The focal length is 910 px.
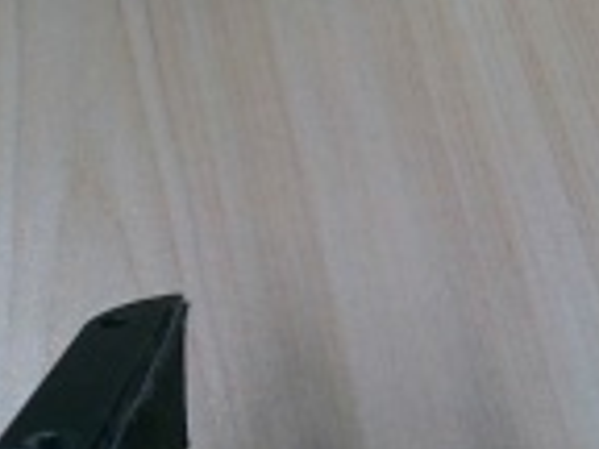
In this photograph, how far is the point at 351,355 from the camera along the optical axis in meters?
0.136

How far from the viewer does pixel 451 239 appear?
145 millimetres

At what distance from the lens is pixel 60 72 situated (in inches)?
6.58

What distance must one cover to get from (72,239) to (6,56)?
0.043m

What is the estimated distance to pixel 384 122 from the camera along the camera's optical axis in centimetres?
15.7

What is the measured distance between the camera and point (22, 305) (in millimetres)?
143

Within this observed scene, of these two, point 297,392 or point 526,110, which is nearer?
point 297,392

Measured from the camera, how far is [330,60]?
6.50 inches

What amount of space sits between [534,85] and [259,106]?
0.158ft

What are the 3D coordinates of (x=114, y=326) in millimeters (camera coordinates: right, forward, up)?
(-18, 89, -10)

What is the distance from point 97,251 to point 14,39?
5.0 cm

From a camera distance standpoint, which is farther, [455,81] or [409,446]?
[455,81]

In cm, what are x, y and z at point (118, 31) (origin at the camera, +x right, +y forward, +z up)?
(-3.3, 17.1, 3.5)

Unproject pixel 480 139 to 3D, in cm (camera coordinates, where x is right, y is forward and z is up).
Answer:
(3.1, 15.5, 1.4)

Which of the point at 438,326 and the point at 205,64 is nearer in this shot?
the point at 438,326

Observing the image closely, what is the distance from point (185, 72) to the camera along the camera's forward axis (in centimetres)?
16.5

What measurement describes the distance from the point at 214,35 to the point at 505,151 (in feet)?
0.189

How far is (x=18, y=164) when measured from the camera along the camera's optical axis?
157 millimetres

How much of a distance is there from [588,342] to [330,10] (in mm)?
78

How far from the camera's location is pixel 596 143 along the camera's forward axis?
0.501ft
